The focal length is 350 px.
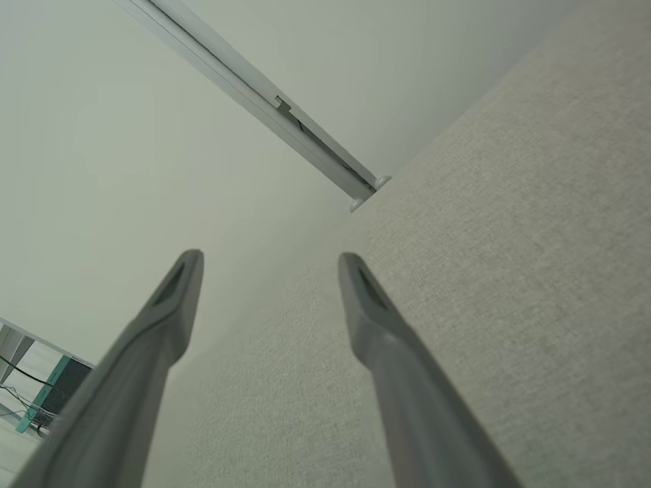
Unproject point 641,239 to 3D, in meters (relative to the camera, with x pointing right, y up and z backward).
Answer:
(0.147, 0.002, -0.175)

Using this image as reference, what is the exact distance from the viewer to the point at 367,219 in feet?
1.268

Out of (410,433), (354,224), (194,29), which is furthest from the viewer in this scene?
(194,29)

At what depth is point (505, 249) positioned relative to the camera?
0.227 metres

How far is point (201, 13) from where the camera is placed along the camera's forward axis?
534 millimetres

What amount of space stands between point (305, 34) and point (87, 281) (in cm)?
80.5

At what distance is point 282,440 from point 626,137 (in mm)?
304

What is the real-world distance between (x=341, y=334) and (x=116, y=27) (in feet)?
2.069

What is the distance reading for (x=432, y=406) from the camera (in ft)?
0.217

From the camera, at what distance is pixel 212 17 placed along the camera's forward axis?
0.539 m

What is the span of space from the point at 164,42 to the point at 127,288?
612 mm

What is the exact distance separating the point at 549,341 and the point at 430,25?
559mm

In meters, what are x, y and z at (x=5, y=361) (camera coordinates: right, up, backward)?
(-1.242, -0.464, -1.138)

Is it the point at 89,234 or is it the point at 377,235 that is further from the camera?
the point at 89,234

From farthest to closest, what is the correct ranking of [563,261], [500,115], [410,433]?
[500,115], [563,261], [410,433]

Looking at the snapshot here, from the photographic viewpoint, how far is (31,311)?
89.6 cm

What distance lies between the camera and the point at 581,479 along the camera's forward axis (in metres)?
0.140

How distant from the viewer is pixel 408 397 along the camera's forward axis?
0.069 metres

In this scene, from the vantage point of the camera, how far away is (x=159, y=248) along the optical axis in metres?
0.785

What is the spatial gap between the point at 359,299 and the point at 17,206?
97.2 centimetres

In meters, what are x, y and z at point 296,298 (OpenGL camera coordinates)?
(-0.034, -0.063, -0.396)

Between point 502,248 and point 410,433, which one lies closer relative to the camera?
point 410,433
